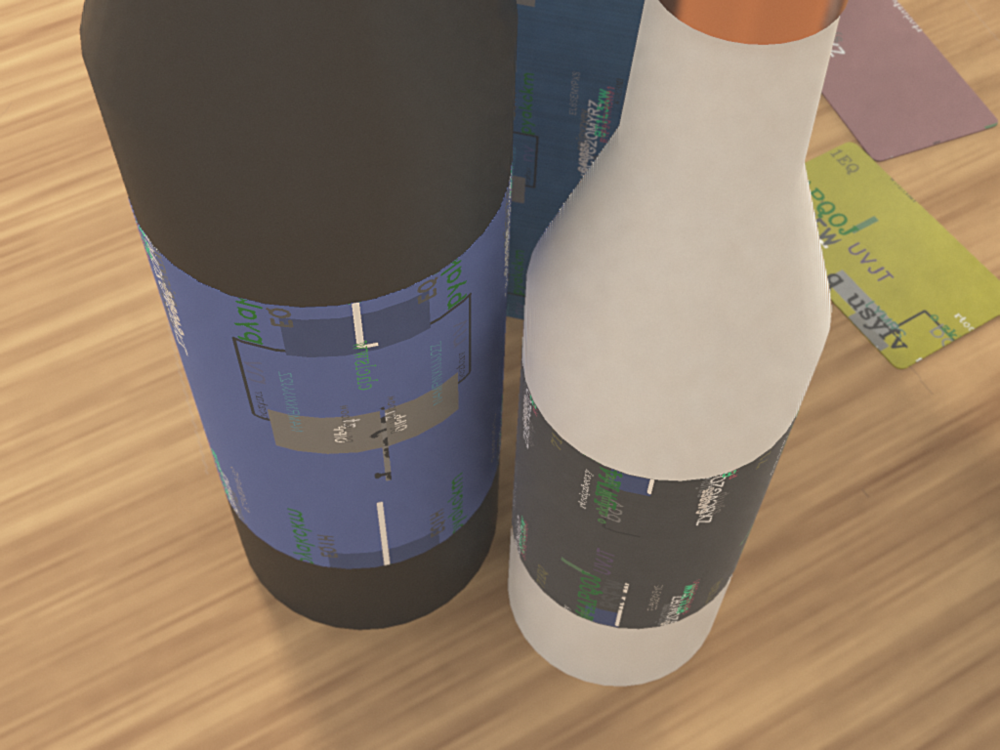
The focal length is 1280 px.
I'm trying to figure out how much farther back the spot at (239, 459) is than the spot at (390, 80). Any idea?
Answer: ~9.4 centimeters
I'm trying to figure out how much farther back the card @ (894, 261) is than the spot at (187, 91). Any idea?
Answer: ~23.6 centimeters
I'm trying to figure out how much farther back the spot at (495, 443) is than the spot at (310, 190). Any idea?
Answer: ~11.9 centimeters
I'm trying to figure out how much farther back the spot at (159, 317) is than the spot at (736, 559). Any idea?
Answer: ~10.3 centimeters
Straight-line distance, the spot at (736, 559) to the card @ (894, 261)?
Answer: ~16.6 centimeters
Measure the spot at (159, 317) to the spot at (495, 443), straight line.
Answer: ~14.6 centimeters
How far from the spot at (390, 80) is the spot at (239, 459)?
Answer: ~12.2 centimeters
